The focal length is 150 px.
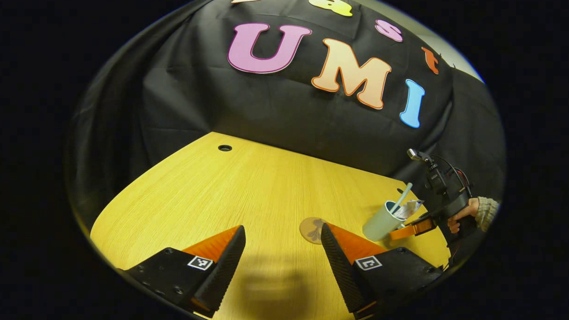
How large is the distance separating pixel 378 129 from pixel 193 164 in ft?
2.424

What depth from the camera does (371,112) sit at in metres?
0.536

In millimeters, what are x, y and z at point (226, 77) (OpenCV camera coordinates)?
(-235, -383, 485)

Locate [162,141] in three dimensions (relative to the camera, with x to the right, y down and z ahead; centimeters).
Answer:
(-58.3, -11.1, 53.2)

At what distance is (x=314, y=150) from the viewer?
2.124ft

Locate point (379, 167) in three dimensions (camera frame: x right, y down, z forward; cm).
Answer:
(49.2, 3.7, 66.1)

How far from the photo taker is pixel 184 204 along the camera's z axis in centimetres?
25.3

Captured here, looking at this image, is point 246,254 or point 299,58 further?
point 299,58

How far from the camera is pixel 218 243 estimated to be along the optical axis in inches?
3.69

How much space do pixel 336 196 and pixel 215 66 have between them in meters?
0.722

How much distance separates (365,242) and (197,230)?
26.9 cm

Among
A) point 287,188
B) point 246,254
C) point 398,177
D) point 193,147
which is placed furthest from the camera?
point 398,177

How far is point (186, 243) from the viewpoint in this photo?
178 mm

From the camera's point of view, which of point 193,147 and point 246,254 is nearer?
point 246,254

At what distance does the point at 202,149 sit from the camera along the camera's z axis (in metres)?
0.478

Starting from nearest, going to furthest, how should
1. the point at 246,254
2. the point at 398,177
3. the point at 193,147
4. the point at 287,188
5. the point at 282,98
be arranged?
the point at 246,254, the point at 287,188, the point at 193,147, the point at 282,98, the point at 398,177

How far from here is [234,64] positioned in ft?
1.474

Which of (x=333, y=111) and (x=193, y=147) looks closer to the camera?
(x=193, y=147)

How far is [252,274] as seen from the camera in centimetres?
16.8

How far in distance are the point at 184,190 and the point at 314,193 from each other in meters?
0.356

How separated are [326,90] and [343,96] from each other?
7.7 centimetres

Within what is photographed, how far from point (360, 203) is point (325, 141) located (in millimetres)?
326

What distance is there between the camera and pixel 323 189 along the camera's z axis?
454 mm
